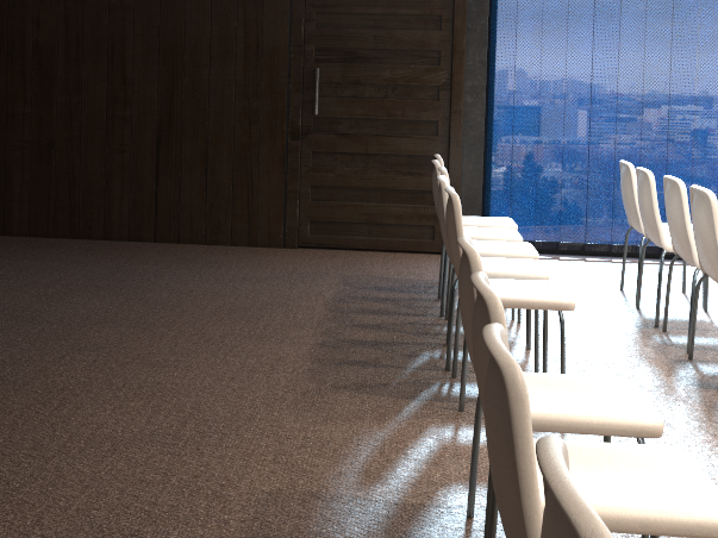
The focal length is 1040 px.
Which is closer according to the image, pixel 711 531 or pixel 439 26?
pixel 711 531

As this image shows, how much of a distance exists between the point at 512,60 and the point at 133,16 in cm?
312

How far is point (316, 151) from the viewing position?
8455 mm

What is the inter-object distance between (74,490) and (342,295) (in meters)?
3.42

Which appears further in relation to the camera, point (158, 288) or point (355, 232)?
point (355, 232)

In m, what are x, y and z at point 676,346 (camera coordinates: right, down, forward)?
(1.68, 0.40, 5.71)

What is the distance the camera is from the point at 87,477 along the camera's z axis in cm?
355

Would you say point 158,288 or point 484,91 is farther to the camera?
point 484,91

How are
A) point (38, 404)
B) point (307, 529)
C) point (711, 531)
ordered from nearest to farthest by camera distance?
point (711, 531) → point (307, 529) → point (38, 404)

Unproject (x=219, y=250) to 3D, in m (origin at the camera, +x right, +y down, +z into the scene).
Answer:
(-1.11, -0.15, 8.32)

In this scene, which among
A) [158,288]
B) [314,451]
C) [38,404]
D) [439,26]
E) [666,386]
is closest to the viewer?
[314,451]

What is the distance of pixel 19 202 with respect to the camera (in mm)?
8616

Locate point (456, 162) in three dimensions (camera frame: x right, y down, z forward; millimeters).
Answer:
(781, -854, 8350)

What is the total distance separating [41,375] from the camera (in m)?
4.69

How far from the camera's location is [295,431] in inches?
161

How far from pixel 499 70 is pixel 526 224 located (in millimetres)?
1278

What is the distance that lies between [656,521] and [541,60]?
659 centimetres

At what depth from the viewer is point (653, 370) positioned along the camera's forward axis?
17.1 feet

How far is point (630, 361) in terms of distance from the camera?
537cm

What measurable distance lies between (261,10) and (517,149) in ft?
7.78

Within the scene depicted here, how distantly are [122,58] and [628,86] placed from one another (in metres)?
4.12

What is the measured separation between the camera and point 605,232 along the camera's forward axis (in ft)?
28.3

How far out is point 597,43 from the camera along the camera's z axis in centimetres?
834
